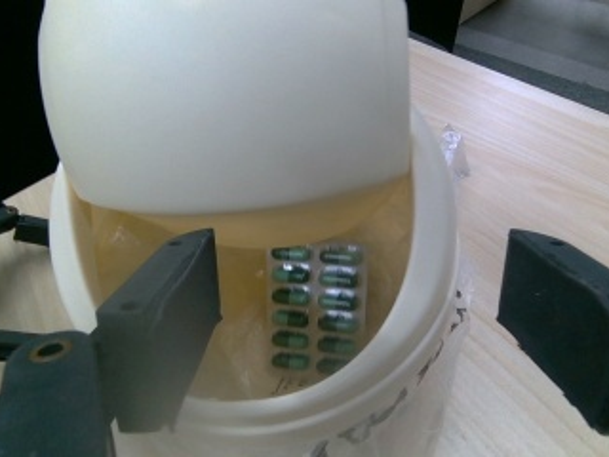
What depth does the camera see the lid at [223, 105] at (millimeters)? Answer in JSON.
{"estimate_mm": 107}
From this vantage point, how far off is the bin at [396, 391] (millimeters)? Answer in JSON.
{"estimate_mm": 122}
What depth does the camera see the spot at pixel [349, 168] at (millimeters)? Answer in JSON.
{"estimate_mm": 113}
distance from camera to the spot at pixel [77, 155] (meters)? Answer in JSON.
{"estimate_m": 0.115}
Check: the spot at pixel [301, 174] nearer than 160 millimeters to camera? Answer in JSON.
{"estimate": true}
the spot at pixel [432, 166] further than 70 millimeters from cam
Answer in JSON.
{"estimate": true}
